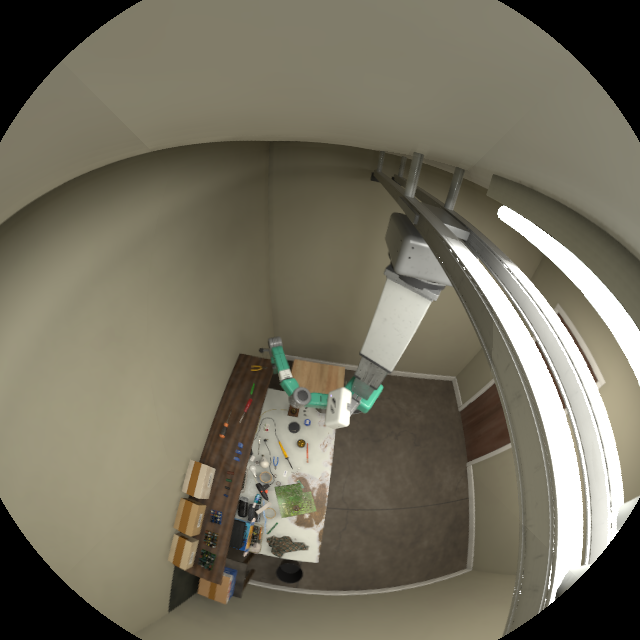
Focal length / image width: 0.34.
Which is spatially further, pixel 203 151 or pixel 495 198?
pixel 203 151

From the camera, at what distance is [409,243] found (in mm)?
453

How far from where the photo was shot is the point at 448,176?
121.7cm

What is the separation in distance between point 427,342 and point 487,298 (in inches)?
100.67

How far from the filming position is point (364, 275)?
1.965 m

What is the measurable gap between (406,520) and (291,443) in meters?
1.687

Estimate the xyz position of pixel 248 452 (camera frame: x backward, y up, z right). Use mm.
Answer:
(-1084, -775, -418)

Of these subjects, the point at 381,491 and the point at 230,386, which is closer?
the point at 230,386

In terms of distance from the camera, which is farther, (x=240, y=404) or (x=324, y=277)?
(x=324, y=277)

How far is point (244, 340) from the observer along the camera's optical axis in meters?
1.667

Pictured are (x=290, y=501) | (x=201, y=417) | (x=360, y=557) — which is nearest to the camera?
(x=201, y=417)

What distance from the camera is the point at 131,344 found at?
0.527m

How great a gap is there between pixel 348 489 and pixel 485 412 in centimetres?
188.0

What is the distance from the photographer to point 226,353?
134.5 cm

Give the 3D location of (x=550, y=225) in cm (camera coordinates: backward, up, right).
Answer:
(-14.1, 11.3, 27.6)

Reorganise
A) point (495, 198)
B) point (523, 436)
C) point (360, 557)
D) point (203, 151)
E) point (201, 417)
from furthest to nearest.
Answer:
point (360, 557) > point (201, 417) > point (203, 151) > point (495, 198) > point (523, 436)

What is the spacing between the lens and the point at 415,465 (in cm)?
205.9

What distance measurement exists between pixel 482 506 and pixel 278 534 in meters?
2.297

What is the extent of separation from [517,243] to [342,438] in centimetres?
279.1

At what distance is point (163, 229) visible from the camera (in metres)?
0.588

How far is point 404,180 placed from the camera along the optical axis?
0.962 meters

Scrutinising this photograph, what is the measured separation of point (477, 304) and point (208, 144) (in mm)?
1073

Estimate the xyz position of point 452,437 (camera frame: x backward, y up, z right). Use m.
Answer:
(-2.301, -1.580, 1.782)
